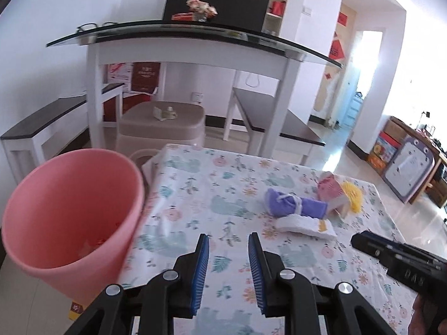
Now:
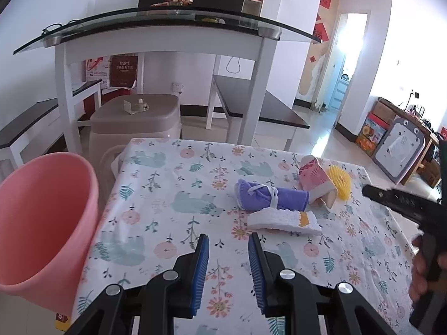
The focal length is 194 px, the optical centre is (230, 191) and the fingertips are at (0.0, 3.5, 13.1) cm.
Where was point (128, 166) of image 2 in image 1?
[166, 169]
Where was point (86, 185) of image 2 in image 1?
[129, 182]
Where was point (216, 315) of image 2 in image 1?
[251, 301]
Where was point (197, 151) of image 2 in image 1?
[229, 161]
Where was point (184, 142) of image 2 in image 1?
[216, 152]
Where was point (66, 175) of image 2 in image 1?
[103, 171]
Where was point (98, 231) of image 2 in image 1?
[140, 224]
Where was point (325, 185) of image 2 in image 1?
[340, 198]
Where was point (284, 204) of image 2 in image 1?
[306, 212]
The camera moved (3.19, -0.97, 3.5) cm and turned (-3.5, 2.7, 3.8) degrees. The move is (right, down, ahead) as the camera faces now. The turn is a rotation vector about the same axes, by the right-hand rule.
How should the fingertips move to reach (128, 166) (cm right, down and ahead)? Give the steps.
Same point in image 1: (166, 169)
Lens distortion: too large to triangulate
Depth by eye ≈ 25.9 cm
Right of the camera ≈ -15.3 cm
Down from the camera ≈ -3.7 cm
From the fingertips = (right, down, depth) − fingertips = (-15.3, -3.7, 25.9) − (0.0, 3.5, 13.1) = (-15.3, -7.2, 12.8) cm
Between the fingers? no
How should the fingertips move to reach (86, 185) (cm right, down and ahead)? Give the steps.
Same point in image 1: (129, 182)
Lens distortion: too large to triangulate
Depth by eye ≈ 20.5 cm
Right of the camera ≈ -19.1 cm
Down from the camera ≈ -0.8 cm
From the fingertips = (right, down, depth) − fingertips = (-19.1, -0.8, 20.5) − (0.0, 3.5, 13.1) = (-19.1, -4.3, 7.4) cm
Between the fingers? no
